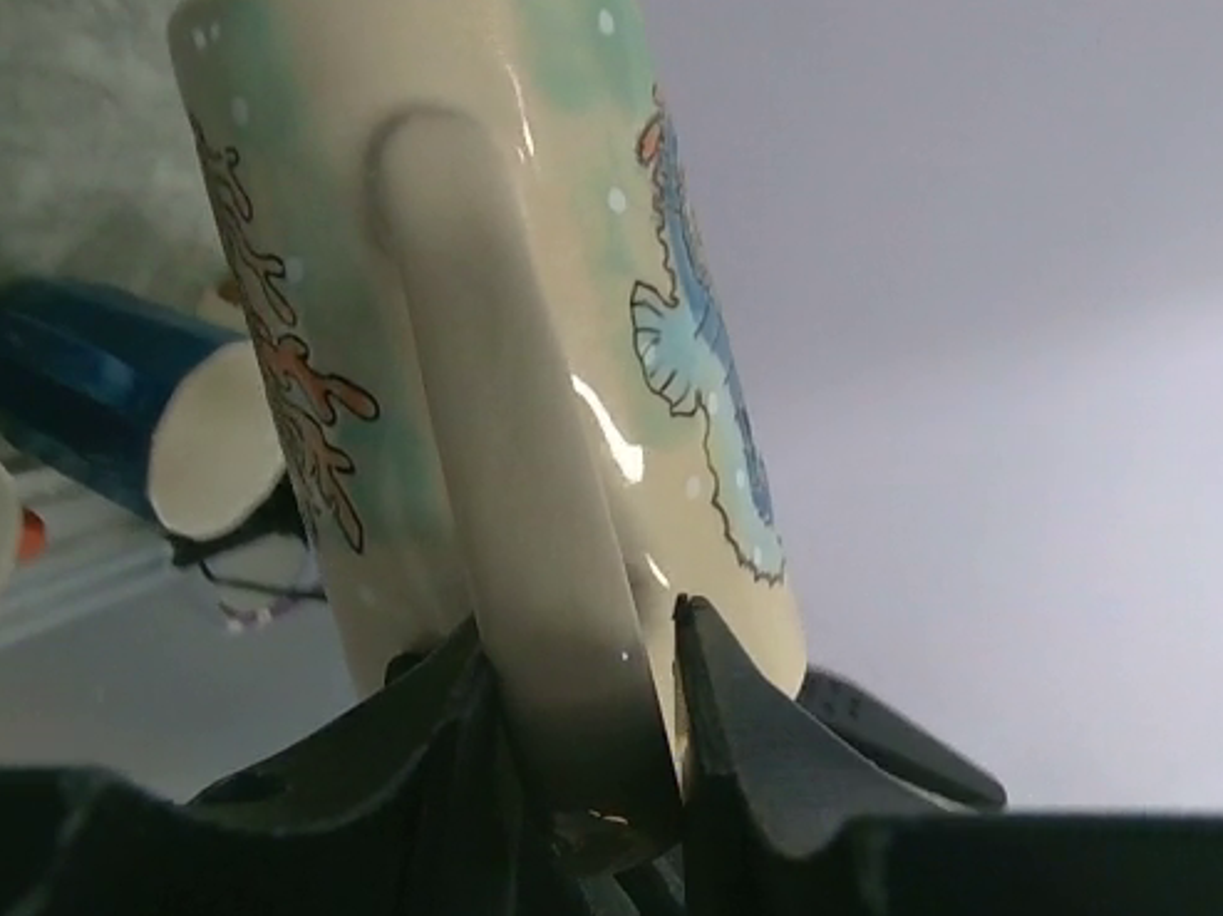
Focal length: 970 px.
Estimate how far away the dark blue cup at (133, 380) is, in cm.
37.1
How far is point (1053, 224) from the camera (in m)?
0.740
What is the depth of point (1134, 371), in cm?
75.5
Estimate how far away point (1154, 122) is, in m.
0.704
